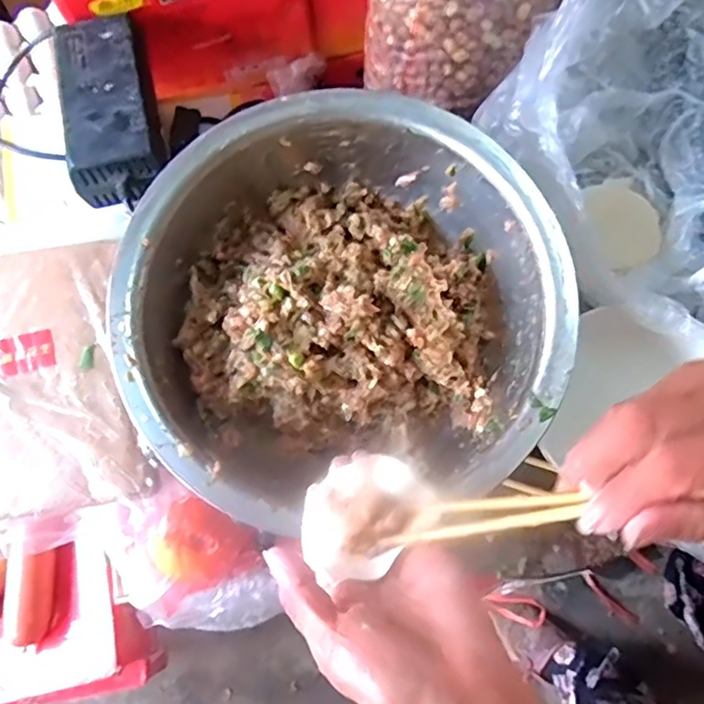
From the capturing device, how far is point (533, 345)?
17.16 inches

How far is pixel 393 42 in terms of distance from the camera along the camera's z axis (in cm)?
54.1

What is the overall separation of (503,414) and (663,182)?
284 mm

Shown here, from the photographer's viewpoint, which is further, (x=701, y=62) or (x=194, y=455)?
(x=701, y=62)

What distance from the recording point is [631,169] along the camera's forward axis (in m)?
0.555

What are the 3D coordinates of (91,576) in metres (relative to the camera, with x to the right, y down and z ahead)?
(-0.314, 0.271, 0.728)

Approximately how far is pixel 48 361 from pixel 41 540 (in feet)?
1.225

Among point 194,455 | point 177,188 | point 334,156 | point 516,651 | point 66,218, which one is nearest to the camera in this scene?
point 194,455

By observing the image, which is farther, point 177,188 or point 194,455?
point 177,188

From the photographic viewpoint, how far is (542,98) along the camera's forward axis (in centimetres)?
46.3

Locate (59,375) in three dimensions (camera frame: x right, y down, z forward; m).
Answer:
(-0.219, 0.018, 0.452)

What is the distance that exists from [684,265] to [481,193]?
188 mm

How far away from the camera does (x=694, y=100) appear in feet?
1.726

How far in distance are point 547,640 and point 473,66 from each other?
0.903m

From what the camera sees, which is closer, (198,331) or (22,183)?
(198,331)

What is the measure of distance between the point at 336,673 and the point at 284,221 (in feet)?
1.188

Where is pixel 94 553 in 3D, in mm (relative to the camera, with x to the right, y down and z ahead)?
(-312, 244, 733)

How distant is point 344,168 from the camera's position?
518 mm

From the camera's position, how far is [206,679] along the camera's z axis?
106.5 centimetres

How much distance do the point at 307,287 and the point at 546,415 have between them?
19.3 cm

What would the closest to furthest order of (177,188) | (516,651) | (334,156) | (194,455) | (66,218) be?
(194,455)
(177,188)
(334,156)
(66,218)
(516,651)

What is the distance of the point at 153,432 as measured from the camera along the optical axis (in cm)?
40.7

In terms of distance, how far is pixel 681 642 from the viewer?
1033 millimetres
